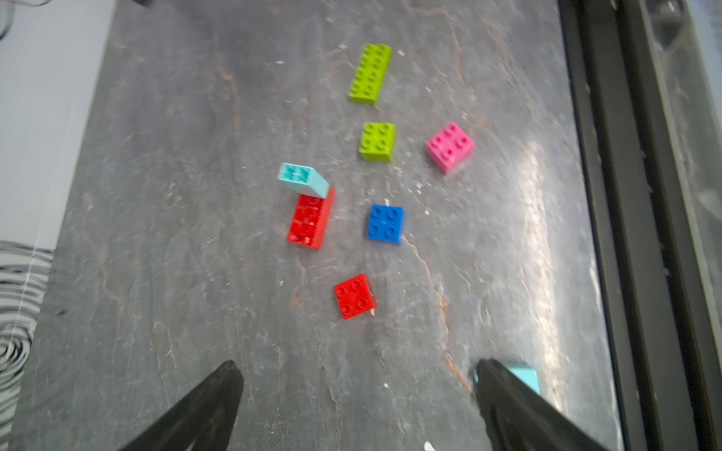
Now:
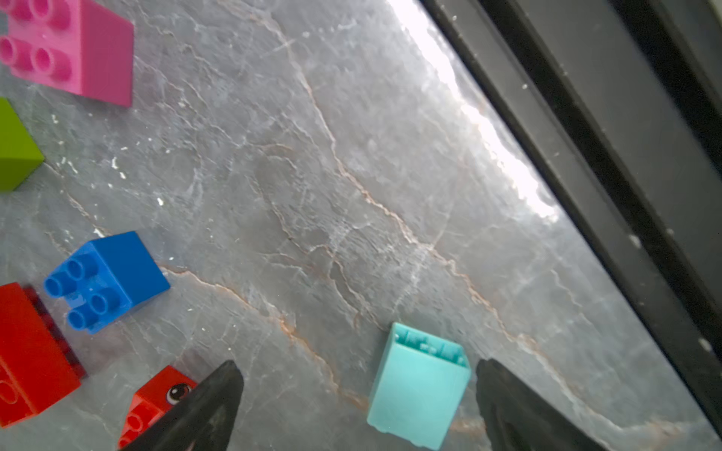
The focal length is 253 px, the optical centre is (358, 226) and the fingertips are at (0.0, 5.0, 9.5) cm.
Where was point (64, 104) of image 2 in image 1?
[418, 153]
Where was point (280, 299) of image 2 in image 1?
[449, 289]
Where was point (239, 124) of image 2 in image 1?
[487, 214]
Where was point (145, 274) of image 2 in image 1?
[390, 231]
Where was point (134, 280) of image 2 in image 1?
[382, 229]
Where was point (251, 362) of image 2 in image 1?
[410, 304]
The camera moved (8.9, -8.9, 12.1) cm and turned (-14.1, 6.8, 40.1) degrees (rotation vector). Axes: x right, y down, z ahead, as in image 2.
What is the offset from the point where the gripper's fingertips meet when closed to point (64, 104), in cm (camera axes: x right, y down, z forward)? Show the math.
Match in image 1: (418, 153)
Lens distortion: small
Without the rotation = (418, 153) rotated by (14.1, -6.8, -40.1) degrees = (304, 70)
Disparity in x = 304 - 64 = 240 px
Pixels from centre = 304 - 358 = -54 px
Depth = (focal length * move right - pixels from centre * move ahead) / disparity = (253 * 8.9 - (-54) * 12.1) / 240 = (2251.7 - (-653.4)) / 240 = 2905.1 / 240 = 12.1 cm
Right of the camera ≈ -14.1 cm
Down from the camera ≈ -5.5 cm
Offset = (right, down, depth) - fingertips = (-14.1, -5.5, 12.1) - (0.0, 5.0, 9.5) = (-14.1, -10.5, 2.6) cm
Would the fingertips close on that exact spot? no
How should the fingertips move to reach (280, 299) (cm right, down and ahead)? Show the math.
Match in image 1: (449, 289)
Lens distortion: small
Without the rotation = (449, 289) rotated by (14.1, -6.8, -40.1) degrees = (416, 169)
Disparity in x = 416 - 280 = 136 px
Pixels from centre = 416 - 358 = 58 px
Depth = (focal length * move right - pixels from centre * move ahead) / disparity = (253 * 8.9 - 58 * 12.1) / 136 = (2251.7 - 701.8) / 136 = 1549.9 / 136 = 11.4 cm
Right of the camera ≈ -3.5 cm
Down from the camera ≈ 3.1 cm
Offset = (right, down, depth) - fingertips = (-3.5, 3.1, 11.4) - (0.0, 5.0, 9.5) = (-3.5, -1.9, 1.9) cm
Would the fingertips close on that exact spot? no
